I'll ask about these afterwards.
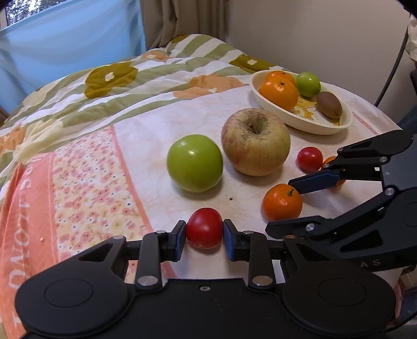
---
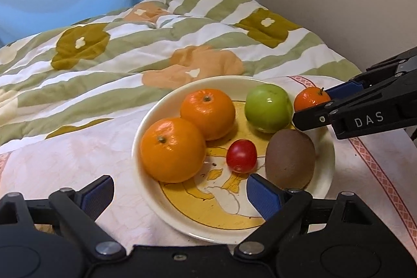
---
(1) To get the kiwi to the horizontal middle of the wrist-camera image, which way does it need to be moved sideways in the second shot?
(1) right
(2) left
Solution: (2) left
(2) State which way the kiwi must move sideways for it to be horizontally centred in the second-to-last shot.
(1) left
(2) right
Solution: (1) left
